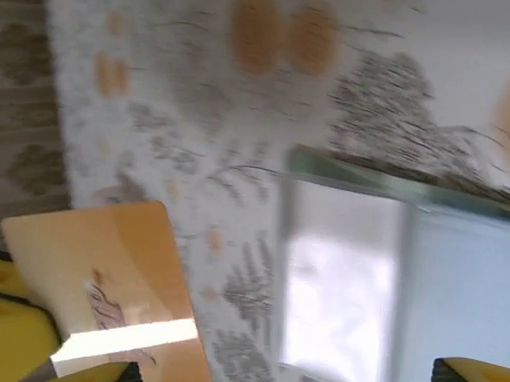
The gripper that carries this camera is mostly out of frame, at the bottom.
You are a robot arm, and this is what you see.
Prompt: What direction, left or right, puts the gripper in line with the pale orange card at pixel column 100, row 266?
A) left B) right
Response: A

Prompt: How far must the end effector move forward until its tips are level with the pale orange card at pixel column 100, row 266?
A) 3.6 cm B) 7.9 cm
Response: A

